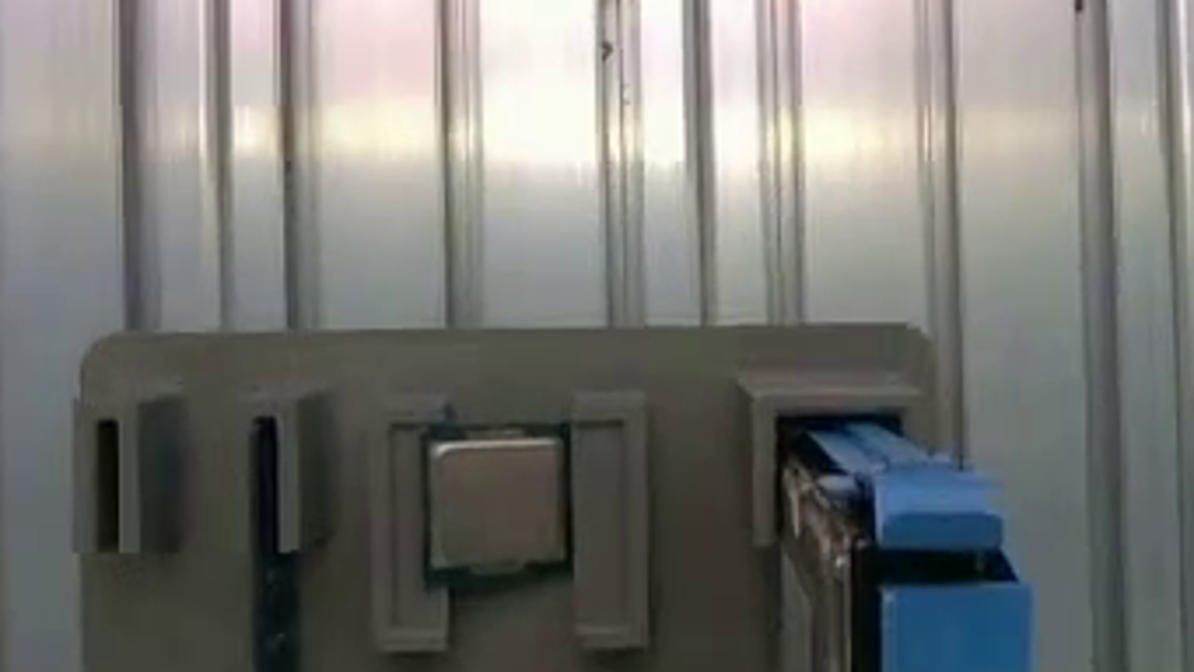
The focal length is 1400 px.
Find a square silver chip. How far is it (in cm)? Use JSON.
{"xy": [495, 505], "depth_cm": 32.9}
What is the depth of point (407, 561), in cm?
32.9
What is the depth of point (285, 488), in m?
0.31
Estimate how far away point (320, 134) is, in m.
0.35
